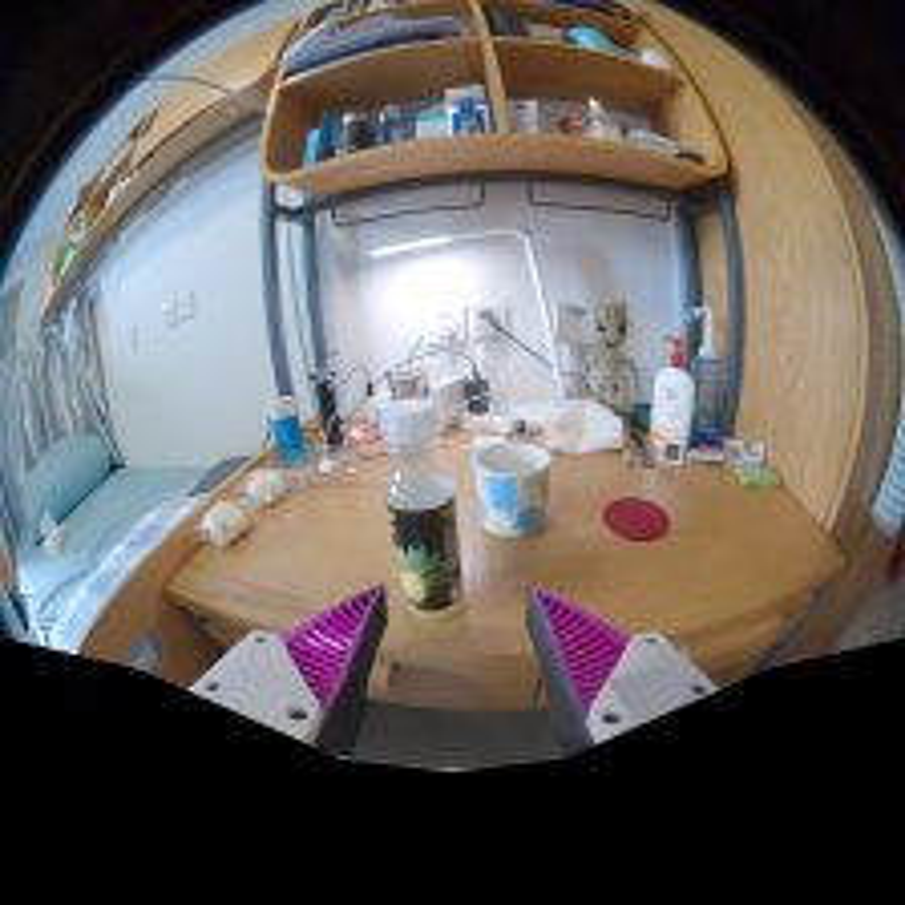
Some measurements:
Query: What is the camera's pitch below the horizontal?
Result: 24 deg
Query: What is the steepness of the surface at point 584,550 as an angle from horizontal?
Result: 0 deg
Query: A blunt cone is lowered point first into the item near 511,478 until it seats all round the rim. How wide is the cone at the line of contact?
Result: 7 cm
